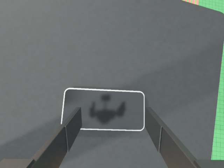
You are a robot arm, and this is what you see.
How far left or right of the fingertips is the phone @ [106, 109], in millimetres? left by 11
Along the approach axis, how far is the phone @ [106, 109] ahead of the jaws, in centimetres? 6.1
